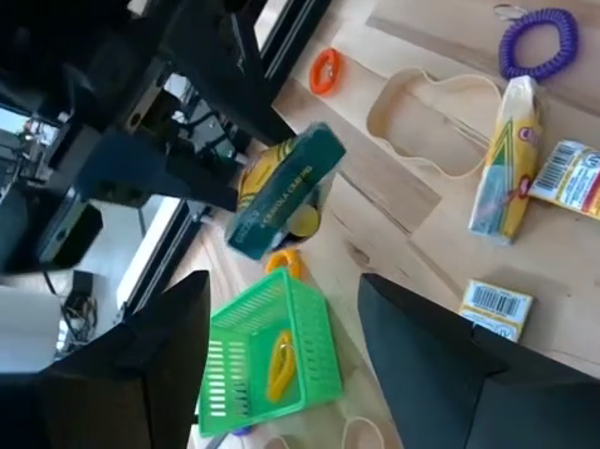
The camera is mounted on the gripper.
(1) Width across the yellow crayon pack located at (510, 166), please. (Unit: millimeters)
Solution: About 27 mm across.
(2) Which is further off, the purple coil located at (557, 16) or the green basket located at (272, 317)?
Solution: The green basket is the farther one.
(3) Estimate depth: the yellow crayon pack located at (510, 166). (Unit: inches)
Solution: It's about 9.2 in away.
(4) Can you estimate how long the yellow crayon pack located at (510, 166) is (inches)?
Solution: Around 3.8 in, longest side.
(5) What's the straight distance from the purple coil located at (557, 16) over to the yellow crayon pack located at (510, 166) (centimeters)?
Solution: ~11.2 cm
